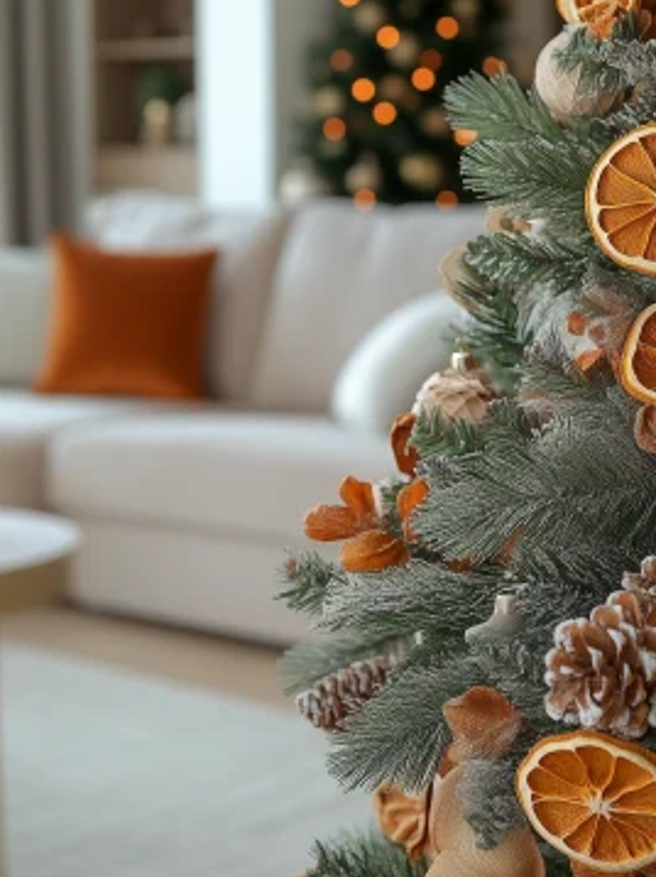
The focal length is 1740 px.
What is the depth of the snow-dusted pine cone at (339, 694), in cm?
122.8
